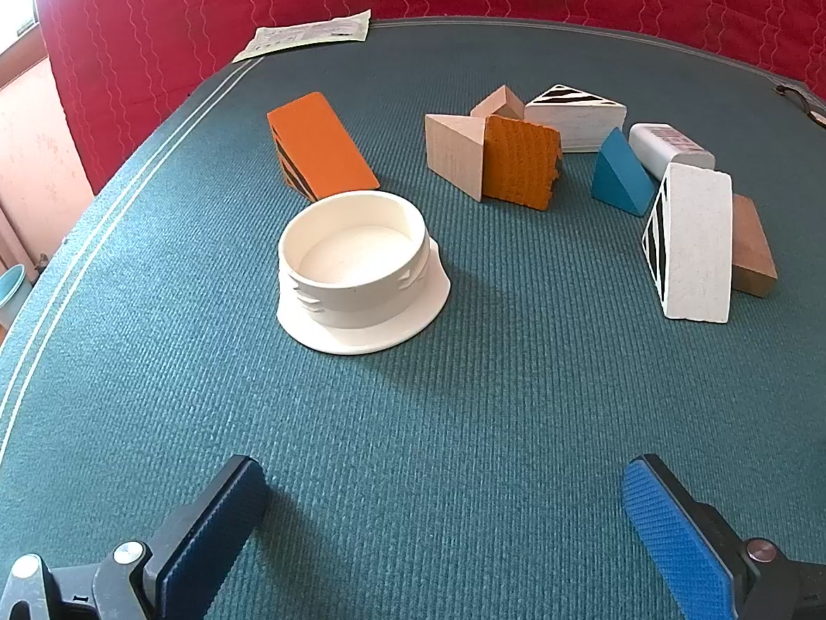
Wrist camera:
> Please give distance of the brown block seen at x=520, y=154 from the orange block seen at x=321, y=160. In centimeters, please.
8.9 centimeters
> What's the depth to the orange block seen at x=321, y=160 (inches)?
7.1 inches
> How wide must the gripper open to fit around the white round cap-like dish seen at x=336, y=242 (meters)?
0.057 meters
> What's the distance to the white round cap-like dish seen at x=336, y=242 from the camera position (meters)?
0.151 meters
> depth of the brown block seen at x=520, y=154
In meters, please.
0.164 meters
